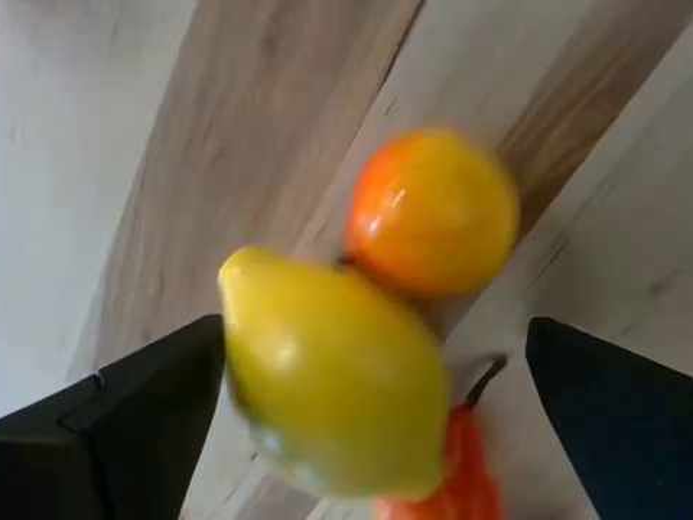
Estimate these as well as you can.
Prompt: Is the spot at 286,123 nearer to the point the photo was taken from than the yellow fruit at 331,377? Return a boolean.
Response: False

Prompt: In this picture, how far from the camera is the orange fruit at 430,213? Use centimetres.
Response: The orange fruit at 430,213 sits about 8.4 cm away.

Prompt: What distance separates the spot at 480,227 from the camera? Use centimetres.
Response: It's 8.6 cm away.

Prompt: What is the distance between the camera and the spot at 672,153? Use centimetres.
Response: I'd say 9.7 cm.

